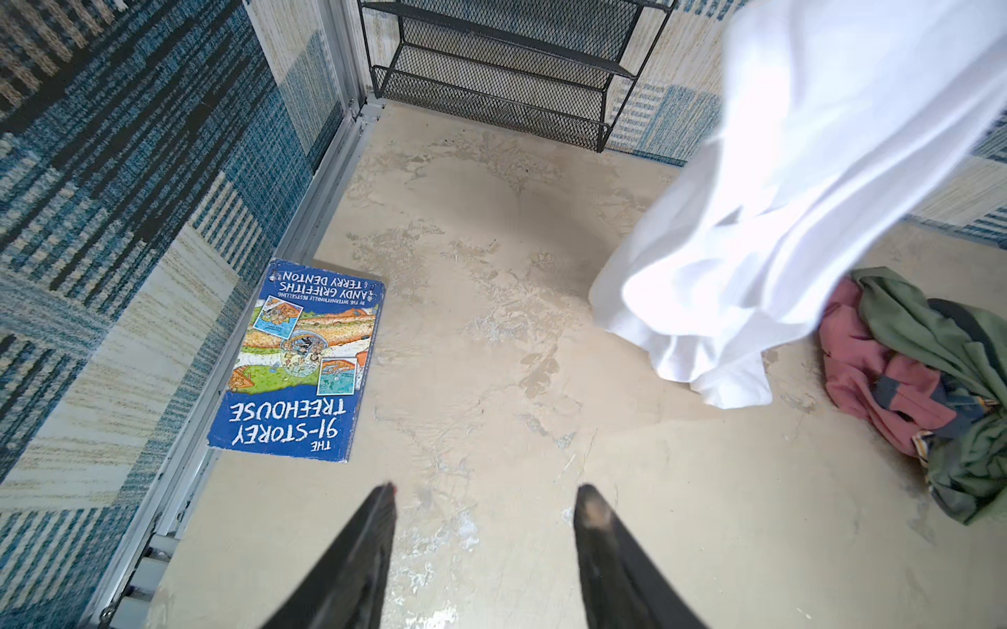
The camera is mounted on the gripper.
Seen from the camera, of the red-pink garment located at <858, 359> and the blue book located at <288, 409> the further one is the red-pink garment.
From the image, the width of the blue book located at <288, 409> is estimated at 133 mm.
